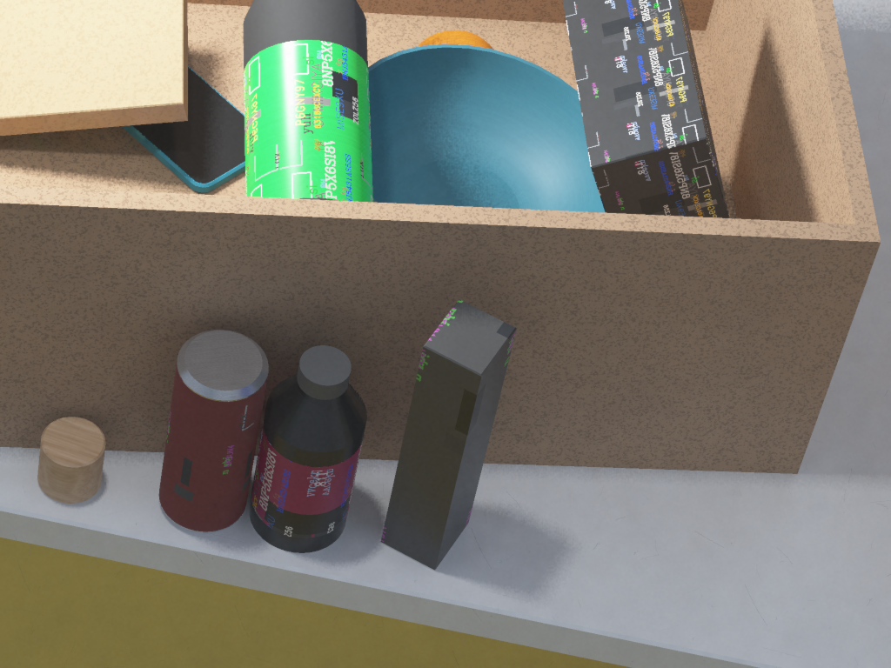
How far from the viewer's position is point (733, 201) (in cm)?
234.0

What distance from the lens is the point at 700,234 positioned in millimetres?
2017

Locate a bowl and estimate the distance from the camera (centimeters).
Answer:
(477, 132), 225.5 centimeters

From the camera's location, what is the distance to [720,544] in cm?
215.4

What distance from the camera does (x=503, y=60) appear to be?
2.246m

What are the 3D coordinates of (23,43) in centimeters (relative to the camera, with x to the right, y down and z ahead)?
(-27.3, -18.8, 226.8)

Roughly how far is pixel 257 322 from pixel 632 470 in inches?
10.93

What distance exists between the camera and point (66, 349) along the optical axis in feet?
6.747

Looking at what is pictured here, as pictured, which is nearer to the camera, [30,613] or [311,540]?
[311,540]

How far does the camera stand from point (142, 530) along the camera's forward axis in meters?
2.098

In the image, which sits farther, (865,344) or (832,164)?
(865,344)

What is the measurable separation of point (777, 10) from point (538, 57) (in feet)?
0.715

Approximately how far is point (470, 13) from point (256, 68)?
331 mm

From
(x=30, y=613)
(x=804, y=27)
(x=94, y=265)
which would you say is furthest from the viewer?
(x=30, y=613)

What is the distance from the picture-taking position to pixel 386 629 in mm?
3206

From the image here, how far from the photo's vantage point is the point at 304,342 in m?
2.067

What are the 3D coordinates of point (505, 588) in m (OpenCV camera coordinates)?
(0.036, 0.153, 2.109)

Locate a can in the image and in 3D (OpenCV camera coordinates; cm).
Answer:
[212, 430], at (-13.4, 5.5, 202.4)

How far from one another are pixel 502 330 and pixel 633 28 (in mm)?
267
